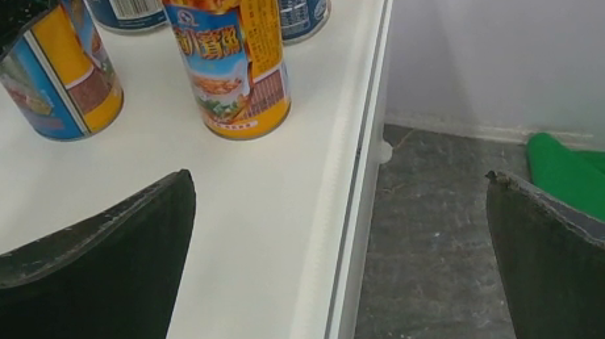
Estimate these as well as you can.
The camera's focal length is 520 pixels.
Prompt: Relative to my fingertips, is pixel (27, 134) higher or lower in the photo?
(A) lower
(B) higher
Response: B

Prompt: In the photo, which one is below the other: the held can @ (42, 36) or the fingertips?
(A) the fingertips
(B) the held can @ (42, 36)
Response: A

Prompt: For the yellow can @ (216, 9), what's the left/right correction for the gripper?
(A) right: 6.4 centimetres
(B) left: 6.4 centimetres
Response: B

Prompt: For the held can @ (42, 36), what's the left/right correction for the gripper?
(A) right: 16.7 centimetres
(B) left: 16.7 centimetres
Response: B

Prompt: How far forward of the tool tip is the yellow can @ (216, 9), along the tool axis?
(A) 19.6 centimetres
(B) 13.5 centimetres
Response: B

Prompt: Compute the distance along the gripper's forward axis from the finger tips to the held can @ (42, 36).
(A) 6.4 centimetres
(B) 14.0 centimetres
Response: B

